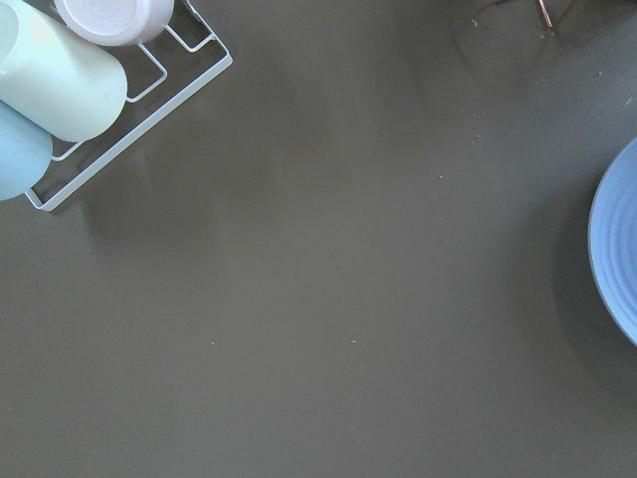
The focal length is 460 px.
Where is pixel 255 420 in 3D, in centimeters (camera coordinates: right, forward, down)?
(-5.5, 40.1, 15.5)

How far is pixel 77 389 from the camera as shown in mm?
418

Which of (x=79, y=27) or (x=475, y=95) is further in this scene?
(x=475, y=95)

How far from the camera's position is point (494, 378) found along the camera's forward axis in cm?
38.7

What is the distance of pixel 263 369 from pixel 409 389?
0.416 feet

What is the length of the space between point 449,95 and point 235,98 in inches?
7.76

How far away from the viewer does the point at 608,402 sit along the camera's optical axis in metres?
0.378

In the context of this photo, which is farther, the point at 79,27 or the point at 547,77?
the point at 547,77

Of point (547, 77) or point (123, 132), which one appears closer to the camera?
point (547, 77)

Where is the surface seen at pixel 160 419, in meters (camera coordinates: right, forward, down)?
(-0.140, 0.408, 0.157)

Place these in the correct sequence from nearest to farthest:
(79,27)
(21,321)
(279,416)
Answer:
(79,27)
(279,416)
(21,321)

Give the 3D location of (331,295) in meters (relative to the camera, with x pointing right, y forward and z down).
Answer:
(0.011, 0.407, 0.047)

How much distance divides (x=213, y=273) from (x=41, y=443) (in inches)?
8.60

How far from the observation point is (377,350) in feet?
1.307

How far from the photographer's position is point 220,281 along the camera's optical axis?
0.418 metres

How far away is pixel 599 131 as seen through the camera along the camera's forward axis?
0.403 metres

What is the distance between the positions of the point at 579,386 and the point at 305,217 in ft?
0.888

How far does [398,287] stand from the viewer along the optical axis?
1.322 ft

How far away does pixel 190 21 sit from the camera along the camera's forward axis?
17.58 inches

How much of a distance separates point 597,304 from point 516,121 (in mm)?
171

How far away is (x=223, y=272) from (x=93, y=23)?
0.708ft

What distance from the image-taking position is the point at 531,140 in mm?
407

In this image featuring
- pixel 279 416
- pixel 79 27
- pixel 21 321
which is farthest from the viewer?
pixel 21 321
